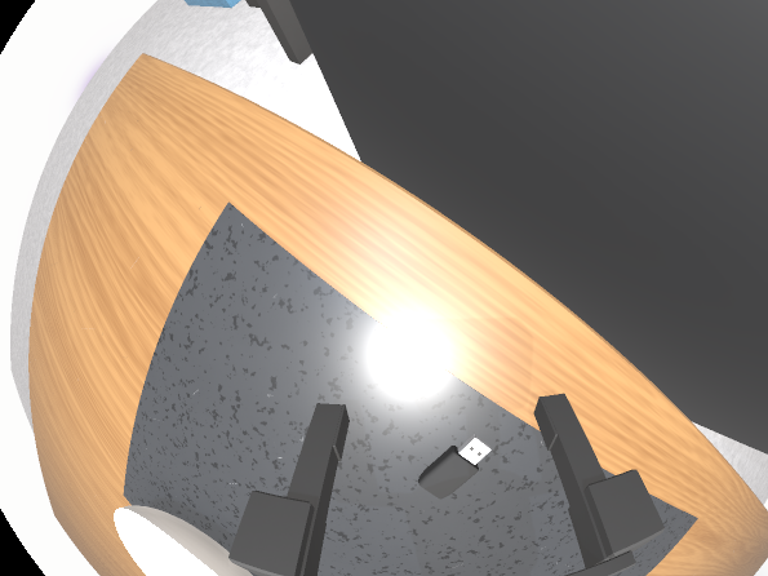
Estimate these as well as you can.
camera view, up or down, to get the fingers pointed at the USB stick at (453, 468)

In the picture, down.

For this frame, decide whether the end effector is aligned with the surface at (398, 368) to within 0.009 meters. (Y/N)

N.

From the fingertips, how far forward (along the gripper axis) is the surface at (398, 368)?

Roughly 0.022 meters ahead of the tips.

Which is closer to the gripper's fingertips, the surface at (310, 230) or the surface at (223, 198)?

Looks like the surface at (310, 230).

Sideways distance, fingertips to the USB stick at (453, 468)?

It comes to 0.006 meters to the right.

